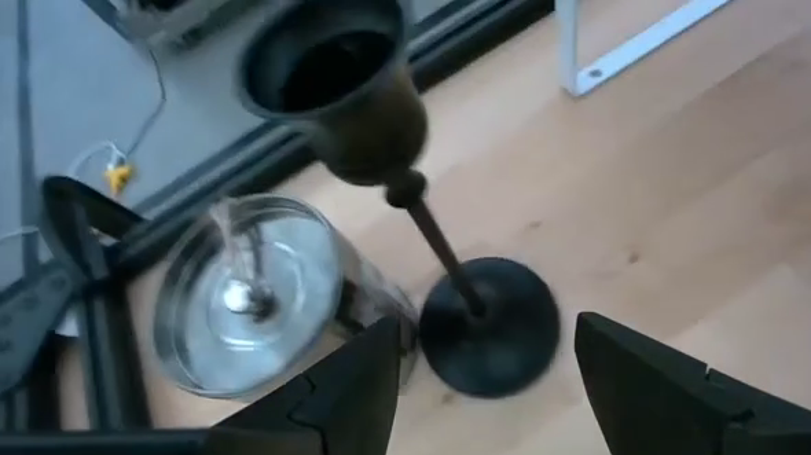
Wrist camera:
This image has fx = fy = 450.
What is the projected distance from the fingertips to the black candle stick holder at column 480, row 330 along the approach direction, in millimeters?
92mm

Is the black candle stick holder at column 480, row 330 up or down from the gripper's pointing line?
down

